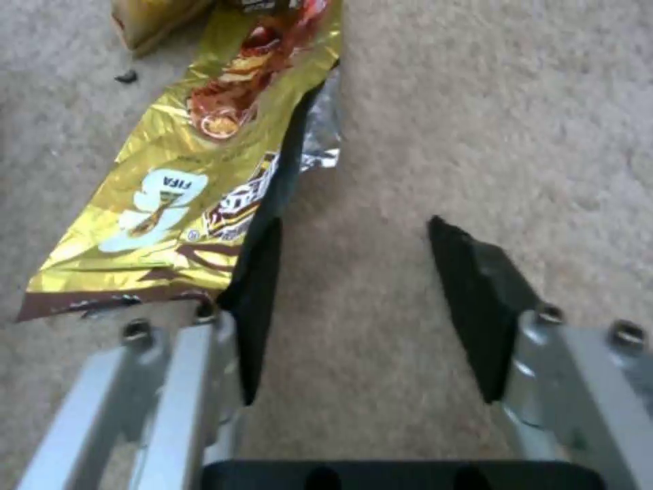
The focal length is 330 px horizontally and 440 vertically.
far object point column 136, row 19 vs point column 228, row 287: point column 136, row 19
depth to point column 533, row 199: 12.8 cm
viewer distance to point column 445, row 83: 15.3 cm
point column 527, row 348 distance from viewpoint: 7.7 cm
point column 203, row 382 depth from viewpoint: 6.6 cm
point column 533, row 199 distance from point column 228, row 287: 11.6 cm
